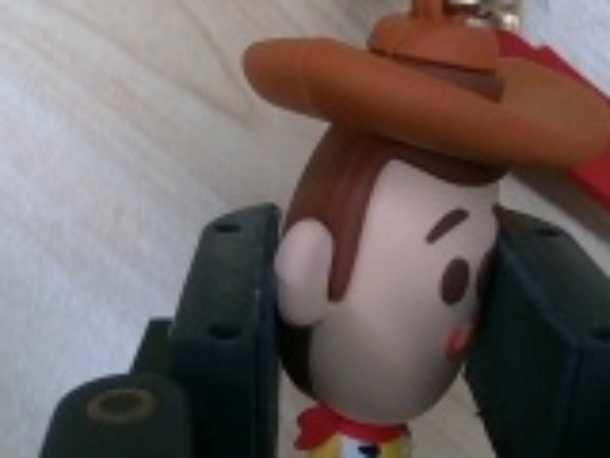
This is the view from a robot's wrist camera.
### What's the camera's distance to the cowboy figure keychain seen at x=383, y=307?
about 9 centimetres

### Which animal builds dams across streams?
The beaver

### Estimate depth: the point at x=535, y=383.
about 8 centimetres

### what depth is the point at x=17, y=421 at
about 15 centimetres

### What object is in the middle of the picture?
A cowboy figure keychain

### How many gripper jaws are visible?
Two

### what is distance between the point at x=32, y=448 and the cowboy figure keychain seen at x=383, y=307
about 9 centimetres

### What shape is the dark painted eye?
Oval

